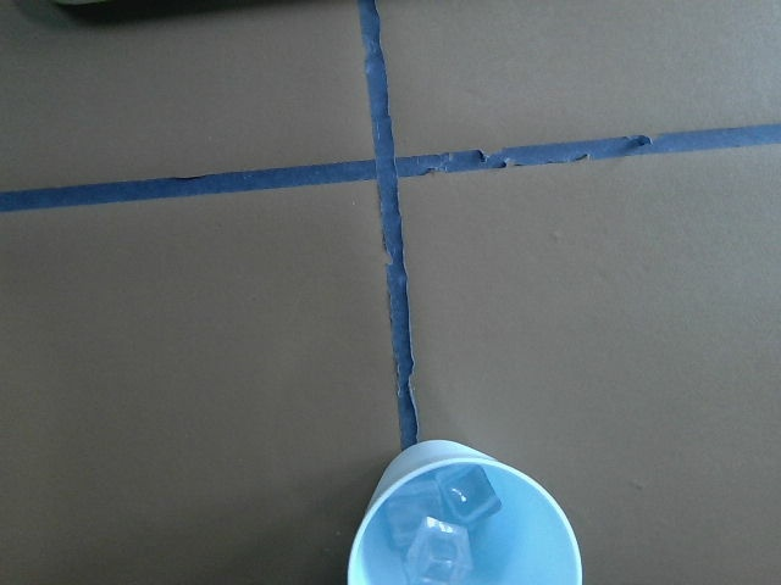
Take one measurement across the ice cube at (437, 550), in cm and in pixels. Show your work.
True span ≈ 2.8 cm
Opposite edges: (408, 550), (470, 550)
Span in the image = 470 - 408 = 62 px
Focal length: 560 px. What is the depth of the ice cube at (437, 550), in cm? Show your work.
Depth = focal length · true span / span in the image = 560 · 2.8 / 62 = 25.3 cm
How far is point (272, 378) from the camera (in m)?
0.269
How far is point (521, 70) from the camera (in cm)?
28.0
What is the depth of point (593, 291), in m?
0.275
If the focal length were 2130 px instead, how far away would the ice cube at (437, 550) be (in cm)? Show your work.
Depth = focal length · true span / span in the image = 2130 · 2.8 / 62 = 96.2 cm
